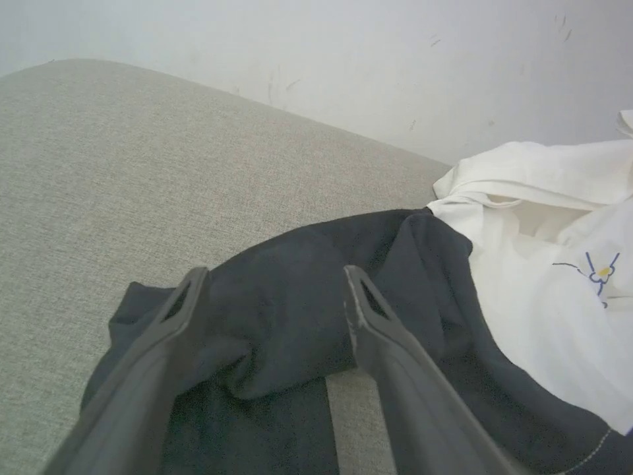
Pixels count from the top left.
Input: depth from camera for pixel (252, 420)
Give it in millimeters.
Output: 148 mm
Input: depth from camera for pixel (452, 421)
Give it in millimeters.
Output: 60 mm
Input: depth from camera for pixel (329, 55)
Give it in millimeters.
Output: 536 mm
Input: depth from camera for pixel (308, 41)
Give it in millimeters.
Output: 524 mm
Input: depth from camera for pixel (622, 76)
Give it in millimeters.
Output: 519 mm
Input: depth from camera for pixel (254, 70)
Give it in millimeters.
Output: 561 mm
